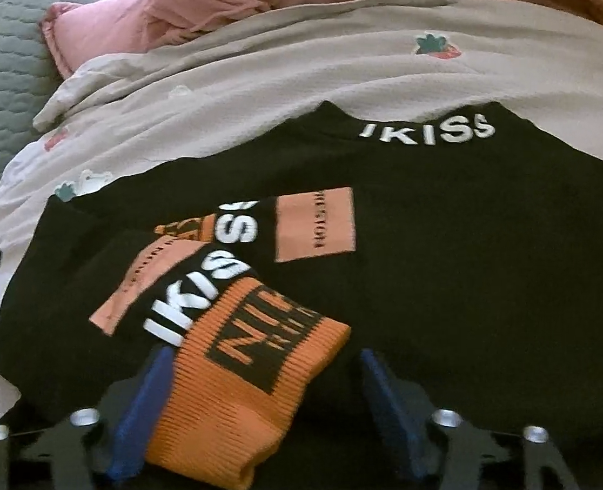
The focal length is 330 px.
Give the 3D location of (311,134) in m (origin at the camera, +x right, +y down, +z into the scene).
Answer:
(0.008, -0.075, 0.218)

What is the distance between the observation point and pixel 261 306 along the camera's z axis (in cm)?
12.8

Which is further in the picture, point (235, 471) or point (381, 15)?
point (381, 15)

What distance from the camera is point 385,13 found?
0.326 metres

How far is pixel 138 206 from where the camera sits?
221 mm

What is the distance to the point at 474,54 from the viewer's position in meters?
0.251

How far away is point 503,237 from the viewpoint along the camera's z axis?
137 mm

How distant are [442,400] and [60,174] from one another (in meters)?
0.440

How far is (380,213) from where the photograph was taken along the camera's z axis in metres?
0.163

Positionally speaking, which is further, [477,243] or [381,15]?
[381,15]

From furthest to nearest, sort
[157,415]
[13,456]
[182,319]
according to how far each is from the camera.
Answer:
[182,319], [157,415], [13,456]

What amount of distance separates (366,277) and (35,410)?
0.187 m

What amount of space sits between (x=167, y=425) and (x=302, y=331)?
0.203 feet

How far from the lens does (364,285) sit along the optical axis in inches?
5.50

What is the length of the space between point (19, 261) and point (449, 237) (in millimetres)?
376

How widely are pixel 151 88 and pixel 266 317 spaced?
0.422 metres

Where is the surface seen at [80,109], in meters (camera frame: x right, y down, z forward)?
(-0.383, -0.252, 0.458)

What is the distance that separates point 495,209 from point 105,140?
395mm

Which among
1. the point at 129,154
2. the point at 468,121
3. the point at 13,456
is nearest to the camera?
the point at 13,456

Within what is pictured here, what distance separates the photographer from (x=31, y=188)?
0.333 m

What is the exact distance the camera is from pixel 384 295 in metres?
0.134

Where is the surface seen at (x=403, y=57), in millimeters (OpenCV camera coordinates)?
(99, -176, 266)

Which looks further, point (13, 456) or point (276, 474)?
point (276, 474)
